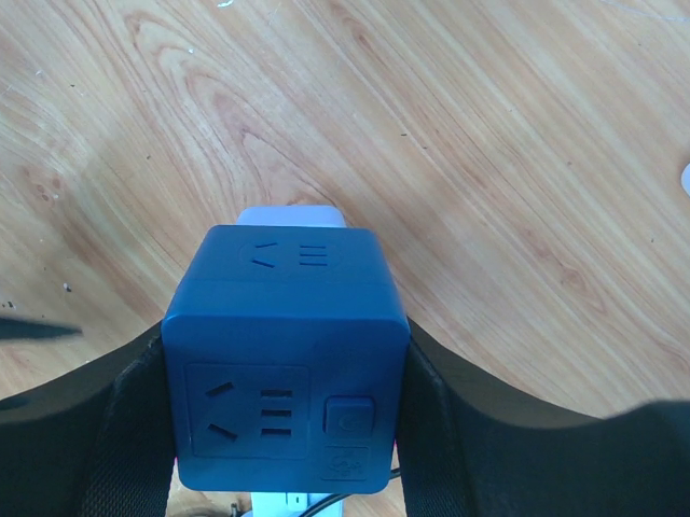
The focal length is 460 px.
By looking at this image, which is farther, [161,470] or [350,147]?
[350,147]

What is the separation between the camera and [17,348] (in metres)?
0.268

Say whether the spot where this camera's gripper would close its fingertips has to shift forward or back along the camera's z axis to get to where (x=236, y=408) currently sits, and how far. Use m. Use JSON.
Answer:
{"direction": "back", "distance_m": 0.028}

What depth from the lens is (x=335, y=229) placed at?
0.507ft

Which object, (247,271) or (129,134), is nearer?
(247,271)

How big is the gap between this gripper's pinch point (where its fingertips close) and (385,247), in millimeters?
90

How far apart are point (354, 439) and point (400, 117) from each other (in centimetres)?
14.2

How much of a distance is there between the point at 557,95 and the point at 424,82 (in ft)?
0.183

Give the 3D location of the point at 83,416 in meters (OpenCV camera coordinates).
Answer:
(-0.042, 0.025, 0.071)

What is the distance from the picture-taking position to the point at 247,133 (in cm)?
21.9

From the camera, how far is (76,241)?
24.4 cm

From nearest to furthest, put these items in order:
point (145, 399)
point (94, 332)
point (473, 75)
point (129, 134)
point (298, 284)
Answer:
1. point (145, 399)
2. point (298, 284)
3. point (473, 75)
4. point (129, 134)
5. point (94, 332)

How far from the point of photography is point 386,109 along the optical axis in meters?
0.210

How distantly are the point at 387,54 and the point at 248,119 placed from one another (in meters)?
0.070

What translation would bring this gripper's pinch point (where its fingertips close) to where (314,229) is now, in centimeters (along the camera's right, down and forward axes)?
(0.7, -2.8, 0.6)

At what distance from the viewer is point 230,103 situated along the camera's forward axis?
216 millimetres

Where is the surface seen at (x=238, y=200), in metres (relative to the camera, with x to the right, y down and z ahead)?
(-0.053, -0.029, 0.229)

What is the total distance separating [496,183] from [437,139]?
0.109 ft

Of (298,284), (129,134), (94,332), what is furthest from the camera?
(94,332)

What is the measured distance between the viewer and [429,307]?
0.233 meters

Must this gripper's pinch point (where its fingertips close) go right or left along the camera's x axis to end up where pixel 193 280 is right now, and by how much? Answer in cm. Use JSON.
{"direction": "left", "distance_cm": 2.3}

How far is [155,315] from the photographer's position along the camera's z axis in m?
0.251

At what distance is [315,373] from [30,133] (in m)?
0.216

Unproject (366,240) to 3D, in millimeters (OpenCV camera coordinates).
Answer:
(6, -6, 148)

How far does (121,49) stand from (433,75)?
0.148 m

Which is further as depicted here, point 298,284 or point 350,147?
point 350,147

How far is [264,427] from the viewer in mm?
123
